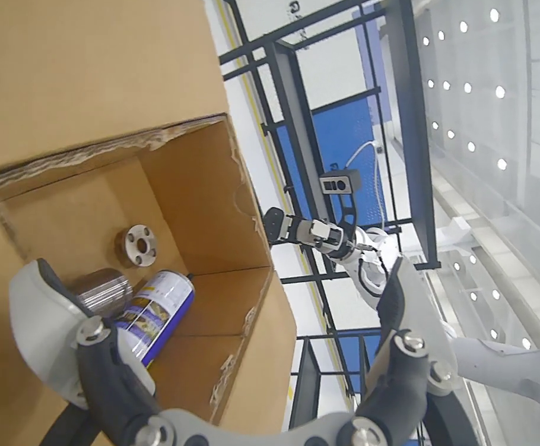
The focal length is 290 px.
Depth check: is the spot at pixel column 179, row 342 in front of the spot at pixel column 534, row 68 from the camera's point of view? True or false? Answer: true
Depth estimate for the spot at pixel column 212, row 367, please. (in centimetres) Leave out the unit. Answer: 27.9
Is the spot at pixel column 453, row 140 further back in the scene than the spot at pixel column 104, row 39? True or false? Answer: true
